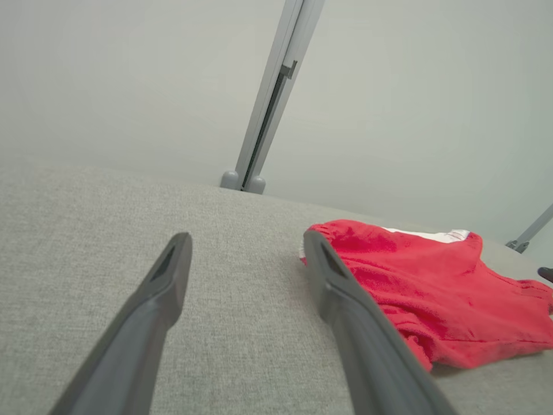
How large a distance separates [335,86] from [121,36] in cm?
43.7

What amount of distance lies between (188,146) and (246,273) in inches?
19.20

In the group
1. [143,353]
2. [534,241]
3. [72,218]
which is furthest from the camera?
[534,241]

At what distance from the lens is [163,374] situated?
0.142 meters

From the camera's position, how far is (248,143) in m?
0.673

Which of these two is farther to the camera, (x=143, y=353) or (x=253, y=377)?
(x=253, y=377)

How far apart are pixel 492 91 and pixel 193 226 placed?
82.9 cm

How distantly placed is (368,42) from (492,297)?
53.6 cm

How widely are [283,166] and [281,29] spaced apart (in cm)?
29.6

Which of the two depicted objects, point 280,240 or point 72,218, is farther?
point 280,240

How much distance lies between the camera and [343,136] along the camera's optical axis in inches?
28.18

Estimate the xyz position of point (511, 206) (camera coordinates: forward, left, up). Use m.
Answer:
(0.995, -0.802, 0.003)

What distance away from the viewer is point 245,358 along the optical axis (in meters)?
0.167

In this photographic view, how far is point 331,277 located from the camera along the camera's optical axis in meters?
0.083

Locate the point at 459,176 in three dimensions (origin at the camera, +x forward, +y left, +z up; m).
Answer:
(0.869, -0.542, 0.091)

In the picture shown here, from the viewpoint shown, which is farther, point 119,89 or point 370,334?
point 119,89

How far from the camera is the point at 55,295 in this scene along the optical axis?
155 mm

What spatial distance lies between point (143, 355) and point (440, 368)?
0.242m

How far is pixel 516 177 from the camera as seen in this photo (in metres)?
0.919

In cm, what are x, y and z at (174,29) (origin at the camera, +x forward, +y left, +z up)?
(50.7, 18.5, 32.6)

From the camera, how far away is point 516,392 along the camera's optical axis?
22.1cm

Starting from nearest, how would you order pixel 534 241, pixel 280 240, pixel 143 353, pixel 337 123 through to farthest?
pixel 143 353 → pixel 280 240 → pixel 337 123 → pixel 534 241

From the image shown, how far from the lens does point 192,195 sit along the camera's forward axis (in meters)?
0.313
